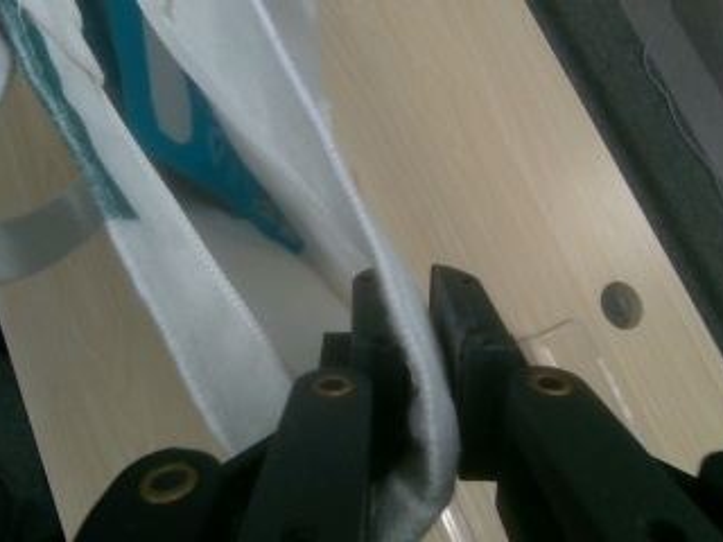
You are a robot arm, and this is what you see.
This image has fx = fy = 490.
Input: Compare the depth of the spot at column 581, row 66 and the spot at column 514, row 170. Which is farther?
Output: The spot at column 581, row 66, it's more distant.
Input: Is the spot at column 538, row 123 set back farther from the camera than the spot at column 708, row 41?
Output: No
Input: Guess how far the spot at column 455, row 256 is from the lens. Give it in cm.
Output: Depth: 45.9 cm.
Input: what depth is the spot at column 39, row 464 at
Give it in cm.
Output: Depth: 40.1 cm.
